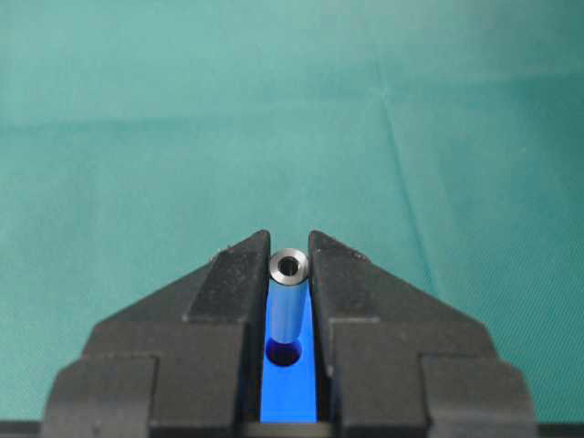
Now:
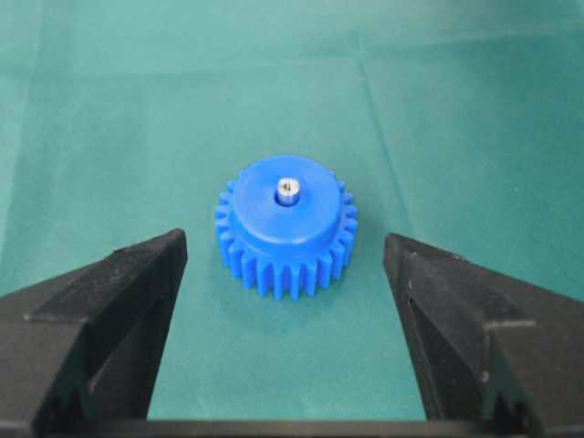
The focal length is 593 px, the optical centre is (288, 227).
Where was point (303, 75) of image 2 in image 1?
[308, 125]
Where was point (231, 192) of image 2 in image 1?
hidden
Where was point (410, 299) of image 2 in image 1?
on the gripper
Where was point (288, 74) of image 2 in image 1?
[289, 123]
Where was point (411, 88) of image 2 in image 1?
[450, 146]
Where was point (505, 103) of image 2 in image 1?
[576, 171]
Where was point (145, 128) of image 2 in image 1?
[96, 202]
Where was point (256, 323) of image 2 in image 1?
out of view
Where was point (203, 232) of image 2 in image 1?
hidden
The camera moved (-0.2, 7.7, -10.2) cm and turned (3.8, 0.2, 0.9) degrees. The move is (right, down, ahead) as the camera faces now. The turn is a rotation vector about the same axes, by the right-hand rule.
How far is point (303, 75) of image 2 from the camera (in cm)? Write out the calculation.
Match in image 1: (308, 125)
Lens distortion: small
With the camera's turn undone = (308, 125) rotated by (-3.8, -0.2, -0.9) degrees = (304, 165)
Disparity in y = 165 - 75 = 90 px
Pixels from centre = 165 - 227 = -62 px
Depth = (focal length * move down - pixels from centre * move ahead) / disparity = (593 * 7.7 - (-62) * (-10.2)) / 90 = (4566.1 - 632.4) / 90 = 3933.7 / 90 = 43.7 cm
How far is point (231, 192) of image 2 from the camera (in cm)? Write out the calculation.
Match in image 1: hidden, so can't triangulate
Depth by eye ~ 33.5 cm
